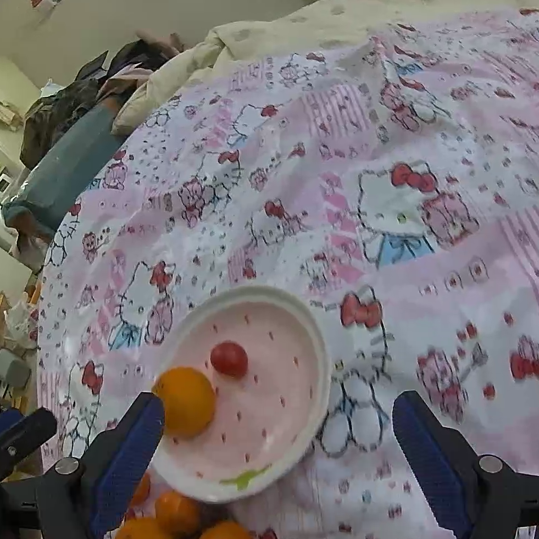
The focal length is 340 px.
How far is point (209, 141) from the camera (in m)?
0.497
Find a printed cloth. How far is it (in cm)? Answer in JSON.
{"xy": [494, 217], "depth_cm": 23.0}
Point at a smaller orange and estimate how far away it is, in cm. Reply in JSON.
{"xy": [177, 512], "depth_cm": 22.8}
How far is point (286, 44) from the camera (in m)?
0.615
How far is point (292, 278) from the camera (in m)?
0.328
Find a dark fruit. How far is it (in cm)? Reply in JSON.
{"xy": [229, 359], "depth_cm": 29.4}
